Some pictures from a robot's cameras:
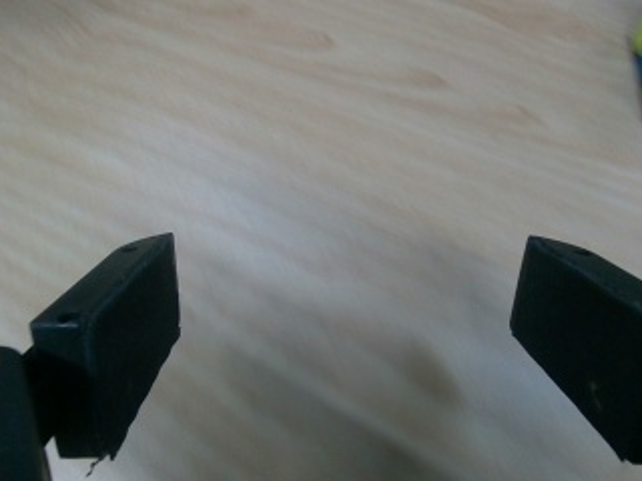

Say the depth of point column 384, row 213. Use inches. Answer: 5.7 in or so.
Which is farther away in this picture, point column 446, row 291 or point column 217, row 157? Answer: The farther one is point column 217, row 157.
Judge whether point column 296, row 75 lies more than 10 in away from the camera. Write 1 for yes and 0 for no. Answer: 0
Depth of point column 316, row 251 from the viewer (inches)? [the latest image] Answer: Somewhere near 5.4 in.
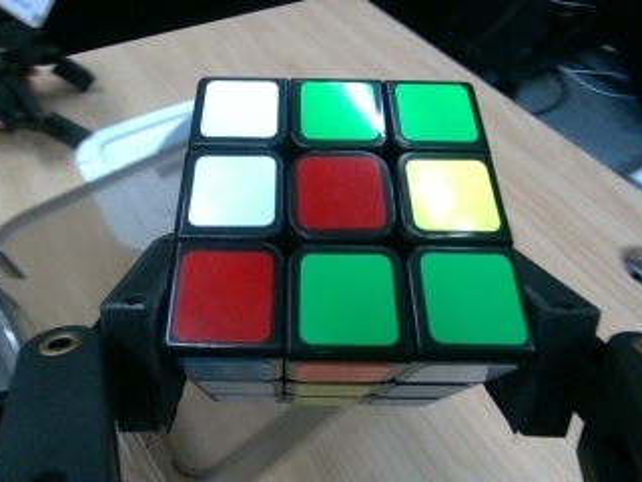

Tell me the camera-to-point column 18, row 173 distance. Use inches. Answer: Roughly 15.3 in from the viewpoint.
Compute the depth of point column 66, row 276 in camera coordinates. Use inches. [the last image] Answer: Close to 8.9 in.
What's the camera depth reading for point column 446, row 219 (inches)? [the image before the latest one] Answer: Estimated at 5.7 in.
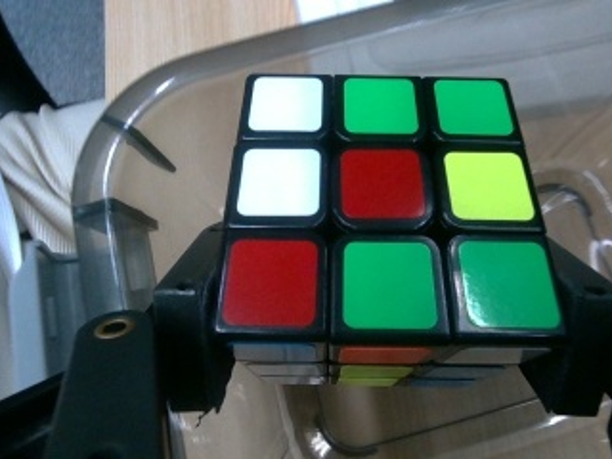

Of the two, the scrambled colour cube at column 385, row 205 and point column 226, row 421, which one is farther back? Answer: Probably point column 226, row 421.
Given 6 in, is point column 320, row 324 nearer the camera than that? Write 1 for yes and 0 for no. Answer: 1
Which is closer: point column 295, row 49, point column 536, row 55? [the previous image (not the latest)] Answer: It's point column 295, row 49.
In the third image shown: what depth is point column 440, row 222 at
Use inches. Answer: About 3.1 in from the camera.
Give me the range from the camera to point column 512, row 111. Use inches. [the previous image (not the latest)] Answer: It's 20.9 in away.
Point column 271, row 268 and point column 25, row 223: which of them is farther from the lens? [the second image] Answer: Point column 25, row 223, I'd say.
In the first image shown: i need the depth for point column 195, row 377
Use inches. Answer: Approximately 4.6 in.
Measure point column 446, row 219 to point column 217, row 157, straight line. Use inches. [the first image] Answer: It's about 3.2 in.
